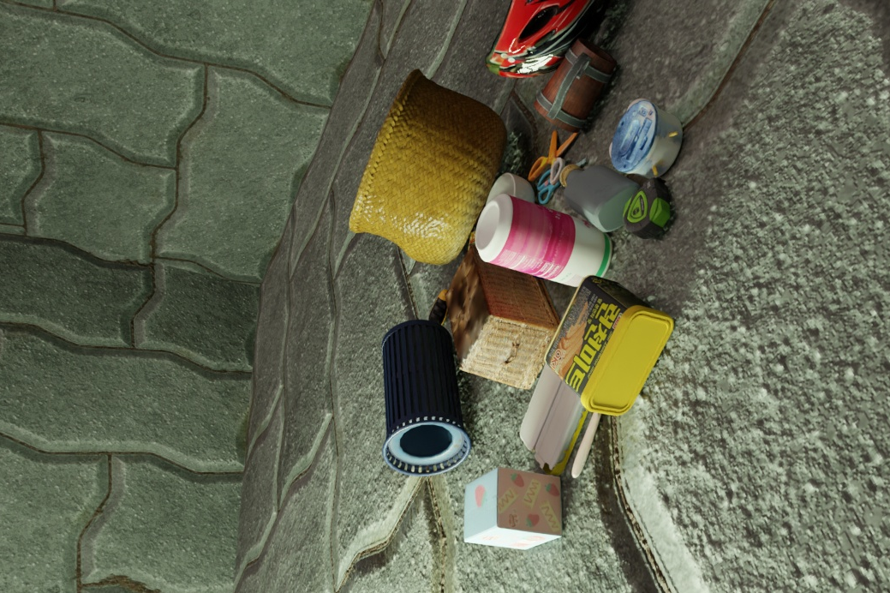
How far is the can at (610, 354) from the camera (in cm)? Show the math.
Opposite edges: (640, 299), (582, 405)
True size ≈ 13.9 cm
Size in the image = √((640 − 582)² + (405 − 299)²) = 121 px
Focal length ≈ 790 px
Distance from the camera = focal length × true size ÷ size in the image = 790 × 13.9 ÷ 121 = 90.8 cm
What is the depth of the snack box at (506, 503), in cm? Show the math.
Opposite edges: (463, 508), (561, 508)
True size ≈ 12.5 cm
Size in the image = 561 − 463 = 98 px
Distance from the camera = focal length × true size ÷ size in the image = 790 × 12.5 ÷ 98 = 100.8 cm
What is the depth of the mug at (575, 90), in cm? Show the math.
Opposite edges: (601, 48), (552, 125)
True size ≈ 12.9 cm
Size in the image = √((601 − 552)² + (125 − 48)²) = 91 px
Distance from the camera = focal length × true size ÷ size in the image = 790 × 12.9 ÷ 91 = 112.0 cm
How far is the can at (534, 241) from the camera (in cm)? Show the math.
Opposite edges: (476, 222), (609, 262)
True size ≈ 17.9 cm
Size in the image = √((609 − 476)² + (262 − 222)²) = 139 px
Distance from the camera = focal length × true size ÷ size in the image = 790 × 17.9 ÷ 139 = 101.7 cm
